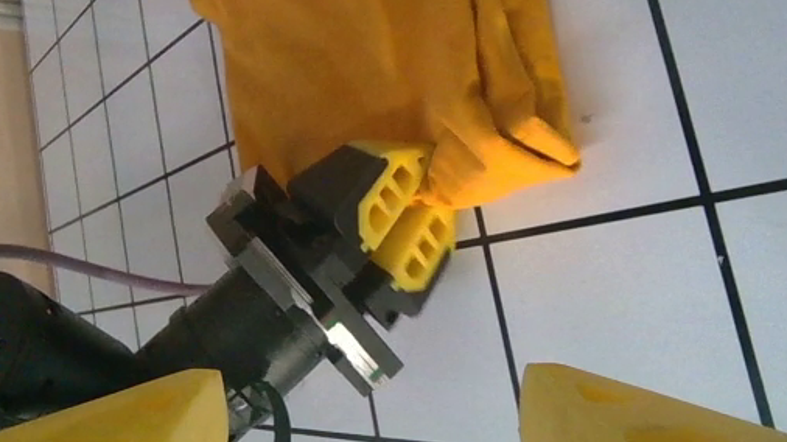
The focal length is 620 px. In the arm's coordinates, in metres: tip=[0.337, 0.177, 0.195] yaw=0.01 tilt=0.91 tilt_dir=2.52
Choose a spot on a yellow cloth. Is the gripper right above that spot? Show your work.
Yellow cloth: pixel (378, 10)
Going straight down, the gripper lands at: (735, 269)
Error right in the picture ≈ -0.141 m
Error up in the picture ≈ 0.117 m
Picture right, in the arm's axes = (cos(yaw), sin(yaw)) = (cos(0.01), sin(0.01)) = (1.000, 0.010)
Picture up, in the arm's axes = (-sin(yaw), cos(yaw)) = (-0.010, 1.000)
Move = error right · picture right + error up · picture up = -0.141 · (1.000, 0.010) + 0.117 · (-0.010, 1.000) = (-0.142, 0.116) m
Goal = tip + move = (0.337, 0.177) + (-0.142, 0.116) = (0.195, 0.293) m
Length of the move = √((-0.142)² + 0.116²) = 0.183 m
Lined up (within 0.02 m)? 0.183 ≥ 0.02, so no
